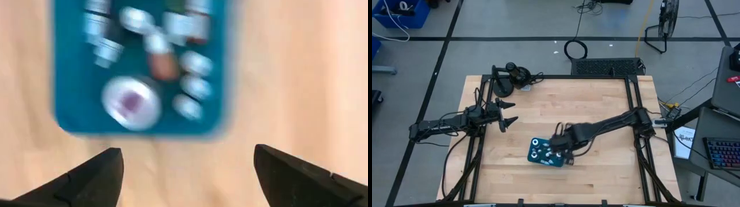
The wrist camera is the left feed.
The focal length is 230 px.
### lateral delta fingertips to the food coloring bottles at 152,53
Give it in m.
left: 0.025

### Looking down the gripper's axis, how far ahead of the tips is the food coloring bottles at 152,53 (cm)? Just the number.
13.2

